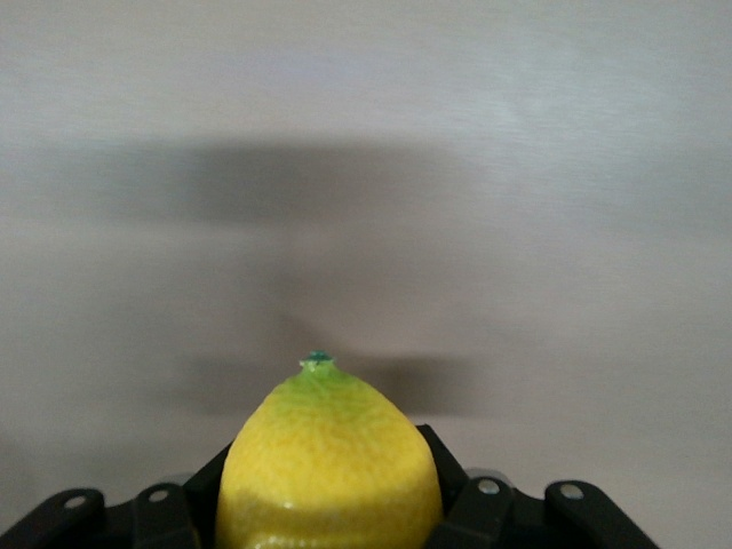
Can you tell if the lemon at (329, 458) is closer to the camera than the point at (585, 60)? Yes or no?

Yes.

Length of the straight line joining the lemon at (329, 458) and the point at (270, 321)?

10.3 centimeters.

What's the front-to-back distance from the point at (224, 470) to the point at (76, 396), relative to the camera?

10.1 centimeters.

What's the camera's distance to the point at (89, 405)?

21.1 centimeters.

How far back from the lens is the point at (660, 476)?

19.8 centimeters.

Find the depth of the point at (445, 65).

16.1 centimeters.

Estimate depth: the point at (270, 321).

19.3 centimeters.

